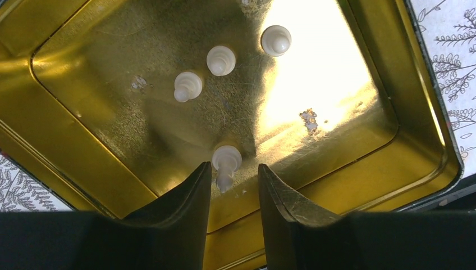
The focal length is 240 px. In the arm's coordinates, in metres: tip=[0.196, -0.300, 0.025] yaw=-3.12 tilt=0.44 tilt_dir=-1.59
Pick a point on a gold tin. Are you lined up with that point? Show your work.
Gold tin: at (359, 163)
Spot straight below the gripper: (235, 156)
Gap right in the picture ≈ 0.083 m
Gap up in the picture ≈ -0.004 m
Picture right, in the arm's axes = (cos(yaw), sin(yaw)) = (cos(-3.12), sin(-3.12)) = (-1.000, -0.022)
Picture up, in the arm's axes = (-sin(yaw), cos(yaw)) = (0.022, -1.000)
Move = gap right × picture right + gap up × picture up = 0.083 × (-1.000, -0.022) + (-0.004) × (0.022, -1.000) = (-0.083, 0.002) m
Target = tip + move = (0.196, -0.300) + (-0.083, 0.002) = (0.113, -0.298) m
Length of the move = √((-0.083)² + 0.002²) = 0.083 m
Lined up (within 0.02 m)? 0.083 ≥ 0.02, so no
